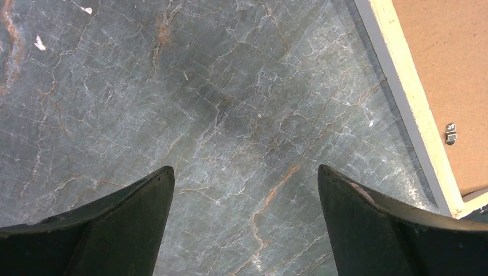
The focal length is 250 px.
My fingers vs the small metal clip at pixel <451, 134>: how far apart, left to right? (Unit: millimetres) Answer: 195 to the right
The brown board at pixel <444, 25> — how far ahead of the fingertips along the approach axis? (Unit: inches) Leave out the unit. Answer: 4.5
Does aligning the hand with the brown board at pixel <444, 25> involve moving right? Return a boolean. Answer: True
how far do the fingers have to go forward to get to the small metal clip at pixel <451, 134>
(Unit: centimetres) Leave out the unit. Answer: 6.9
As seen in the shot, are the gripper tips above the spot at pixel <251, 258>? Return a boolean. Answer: True
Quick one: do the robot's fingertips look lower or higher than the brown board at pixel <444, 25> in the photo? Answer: Lower
